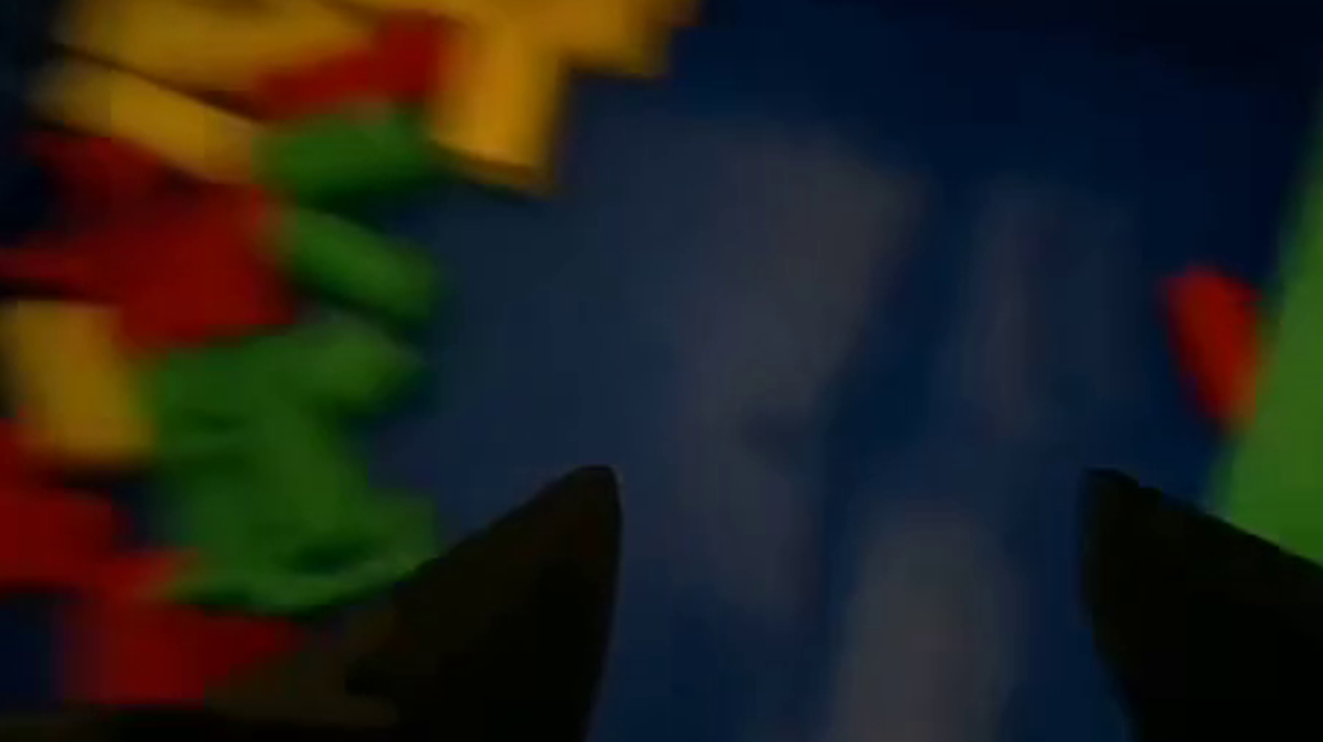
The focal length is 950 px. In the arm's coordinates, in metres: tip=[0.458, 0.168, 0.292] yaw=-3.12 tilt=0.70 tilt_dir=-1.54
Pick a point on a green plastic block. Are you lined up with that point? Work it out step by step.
Green plastic block: pixel (346, 156)
Going straight down, the gripper lands at: (809, 636)
Gap right in the picture ≈ -0.184 m
Gap up in the picture ≈ 0.182 m
Picture right, in the arm's axes = (cos(yaw), sin(yaw)) = (cos(-3.12), sin(-3.12)) = (-1.000, -0.022)
Picture up, in the arm's axes = (-sin(yaw), cos(yaw)) = (0.022, -1.000)
Move = gap right × picture right + gap up × picture up = -0.184 × (-1.000, -0.022) + 0.182 × (0.022, -1.000) = (0.188, -0.178) m
New position = tip + move = (0.458, 0.168) + (0.188, -0.178) = (0.646, -0.010) m
Length of the move = √(0.188² + (-0.178)²) = 0.259 m
Lined up (within 0.02 m)? 0.259 ≥ 0.02, so no
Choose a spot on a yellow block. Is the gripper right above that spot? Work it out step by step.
Yellow block: pixel (48, 340)
Going straight down, the gripper lands at: (809, 636)
Gap right in the picture ≈ -0.286 m
Gap up in the picture ≈ 0.104 m
Picture right, in the arm's axes = (cos(yaw), sin(yaw)) = (cos(-3.12), sin(-3.12)) = (-1.000, -0.022)
Picture up, in the arm's axes = (-sin(yaw), cos(yaw)) = (0.022, -1.000)
Move = gap right × picture right + gap up × picture up = -0.286 × (-1.000, -0.022) + 0.104 × (0.022, -1.000) = (0.288, -0.098) m
New position = tip + move = (0.458, 0.168) + (0.288, -0.098) = (0.746, 0.070) m
Length of the move = √(0.288² + (-0.098)²) = 0.304 m
Lined up (within 0.02 m)? 0.304 ≥ 0.02, so no
